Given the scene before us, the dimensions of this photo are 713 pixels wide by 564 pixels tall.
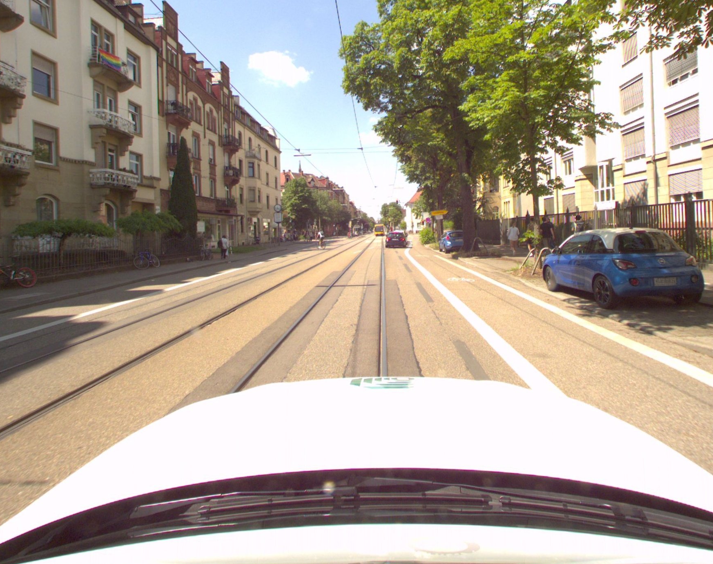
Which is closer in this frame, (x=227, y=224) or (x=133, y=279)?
(x=133, y=279)

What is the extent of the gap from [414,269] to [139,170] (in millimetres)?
23536

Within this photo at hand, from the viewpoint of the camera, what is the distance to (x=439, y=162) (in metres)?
29.6

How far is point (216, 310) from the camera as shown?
26.9ft

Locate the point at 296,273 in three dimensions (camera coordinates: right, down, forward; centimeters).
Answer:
(-222, -37, 1516)

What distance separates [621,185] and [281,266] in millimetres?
20904

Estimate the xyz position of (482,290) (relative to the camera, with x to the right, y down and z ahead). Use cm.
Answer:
(316, 18, 982)

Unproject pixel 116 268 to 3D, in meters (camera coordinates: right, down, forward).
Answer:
(-9.90, -0.64, 17.08)

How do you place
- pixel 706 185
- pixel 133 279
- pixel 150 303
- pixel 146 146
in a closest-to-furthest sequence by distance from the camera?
pixel 150 303 → pixel 133 279 → pixel 706 185 → pixel 146 146

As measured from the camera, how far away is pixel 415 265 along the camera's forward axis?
56.4 feet

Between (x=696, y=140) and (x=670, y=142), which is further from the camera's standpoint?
(x=670, y=142)

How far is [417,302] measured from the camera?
8.27 meters

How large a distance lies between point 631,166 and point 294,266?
20.5m

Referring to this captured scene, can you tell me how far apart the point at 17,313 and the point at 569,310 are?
37.9 ft

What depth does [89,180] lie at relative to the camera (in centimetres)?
2308

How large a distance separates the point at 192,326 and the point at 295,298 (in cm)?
279

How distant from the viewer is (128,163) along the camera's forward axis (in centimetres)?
2702

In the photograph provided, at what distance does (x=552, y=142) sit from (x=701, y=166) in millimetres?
9855

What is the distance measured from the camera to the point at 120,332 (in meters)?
6.72

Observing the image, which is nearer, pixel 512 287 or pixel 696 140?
pixel 512 287

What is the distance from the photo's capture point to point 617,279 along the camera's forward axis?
6.93m

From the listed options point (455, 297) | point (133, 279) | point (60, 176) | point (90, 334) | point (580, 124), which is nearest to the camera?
point (90, 334)

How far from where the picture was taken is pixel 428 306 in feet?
25.4
